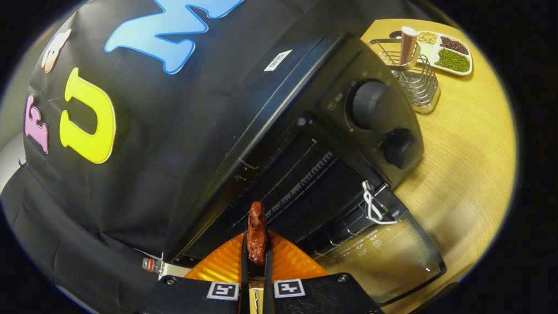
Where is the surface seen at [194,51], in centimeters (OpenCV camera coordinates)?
(-19.8, -30.6, 33.1)

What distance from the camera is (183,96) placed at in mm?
386

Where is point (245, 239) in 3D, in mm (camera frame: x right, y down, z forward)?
(-22, 66, 109)

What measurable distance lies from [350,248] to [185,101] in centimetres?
49.4

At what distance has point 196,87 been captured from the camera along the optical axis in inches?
15.07

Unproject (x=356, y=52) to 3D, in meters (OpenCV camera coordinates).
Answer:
(0.050, -0.071, 0.082)

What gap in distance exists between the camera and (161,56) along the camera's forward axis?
30.8cm

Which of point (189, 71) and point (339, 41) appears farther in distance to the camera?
point (189, 71)

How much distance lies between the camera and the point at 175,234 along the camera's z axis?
6.04 inches

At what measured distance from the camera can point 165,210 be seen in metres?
0.53

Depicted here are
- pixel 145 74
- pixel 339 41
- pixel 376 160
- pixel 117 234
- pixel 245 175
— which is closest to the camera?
pixel 339 41

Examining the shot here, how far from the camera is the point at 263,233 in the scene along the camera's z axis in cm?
10.5

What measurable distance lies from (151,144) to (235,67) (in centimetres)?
35.0

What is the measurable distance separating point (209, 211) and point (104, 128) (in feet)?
1.80

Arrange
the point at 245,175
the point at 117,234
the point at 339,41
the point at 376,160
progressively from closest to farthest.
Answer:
the point at 339,41 < the point at 245,175 < the point at 376,160 < the point at 117,234

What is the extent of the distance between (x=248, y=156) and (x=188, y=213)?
10.0 centimetres

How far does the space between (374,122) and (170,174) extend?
1.902 ft

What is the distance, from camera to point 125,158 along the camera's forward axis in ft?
1.35

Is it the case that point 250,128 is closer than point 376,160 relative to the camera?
Yes

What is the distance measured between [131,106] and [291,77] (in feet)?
1.65

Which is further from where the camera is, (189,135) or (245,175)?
(189,135)

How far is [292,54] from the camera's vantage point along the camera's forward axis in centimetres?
12.5

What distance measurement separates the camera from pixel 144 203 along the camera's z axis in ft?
1.60
